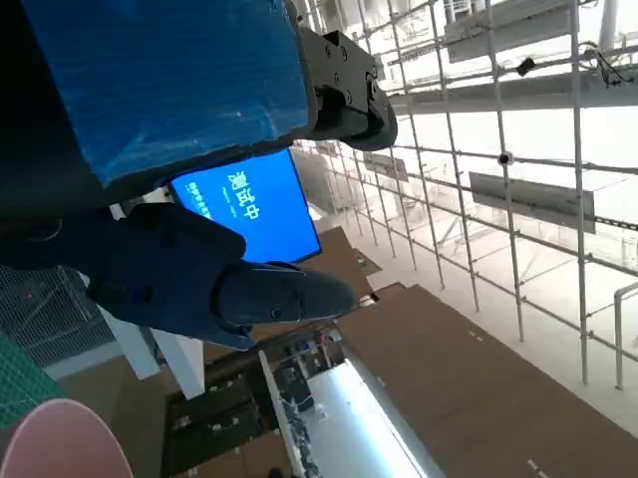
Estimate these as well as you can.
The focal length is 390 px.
- depth of point (x=607, y=368)
Report lengths in m.
- Roughly 2.89 meters.
- Checking: how far is point (x=579, y=66) from point (x=607, y=368) (m)?
- It's about 2.17 meters.
- What is the direct line distance between point (x=589, y=385) and point (x=179, y=189) (m)?
- Somewhere around 3.21 meters.
- Tell me how far into the scene point (x=179, y=189) sits, measured from the camera. Report lengths in m.
- Looks like 1.06 meters.
- What's the camera's distance to point (x=579, y=66) (m)?
- It's about 2.34 meters away.
- Between point (x=589, y=385) and point (x=459, y=103), which is nearer the lens?
- Point (x=589, y=385), I think.
- which one is more distant point (x=71, y=354) or point (x=501, y=220)
- Point (x=501, y=220), by depth.
